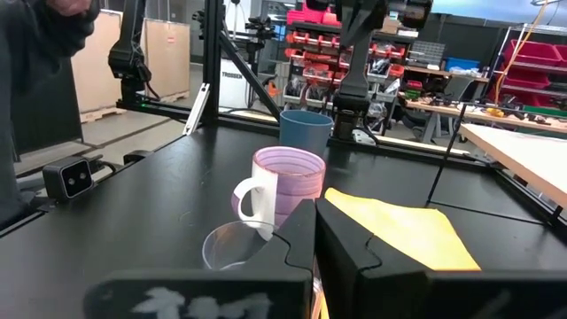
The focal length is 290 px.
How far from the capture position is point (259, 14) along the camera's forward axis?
3.543m

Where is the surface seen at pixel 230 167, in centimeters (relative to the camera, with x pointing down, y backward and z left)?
(1.0, -53.8, 10.1)

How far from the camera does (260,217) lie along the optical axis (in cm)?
32.2

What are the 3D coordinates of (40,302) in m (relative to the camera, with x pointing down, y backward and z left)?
(0.119, -0.242, 0.207)

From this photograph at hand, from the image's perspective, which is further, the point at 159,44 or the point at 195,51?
the point at 195,51

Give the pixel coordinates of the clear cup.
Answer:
(232,246)

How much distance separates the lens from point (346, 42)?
0.397 metres

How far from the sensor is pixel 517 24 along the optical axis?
3.855 m

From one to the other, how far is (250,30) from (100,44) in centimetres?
157.5

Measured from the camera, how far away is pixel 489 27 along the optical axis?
3.753 m

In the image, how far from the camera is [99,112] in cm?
301.5

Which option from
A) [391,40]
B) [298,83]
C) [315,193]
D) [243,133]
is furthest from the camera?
[298,83]

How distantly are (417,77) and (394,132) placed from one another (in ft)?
2.097

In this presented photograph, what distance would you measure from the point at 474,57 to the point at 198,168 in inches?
178.75

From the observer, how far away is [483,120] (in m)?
2.158

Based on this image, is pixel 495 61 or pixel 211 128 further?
pixel 495 61

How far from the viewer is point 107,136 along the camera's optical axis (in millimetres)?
2735

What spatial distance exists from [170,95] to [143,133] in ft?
3.159
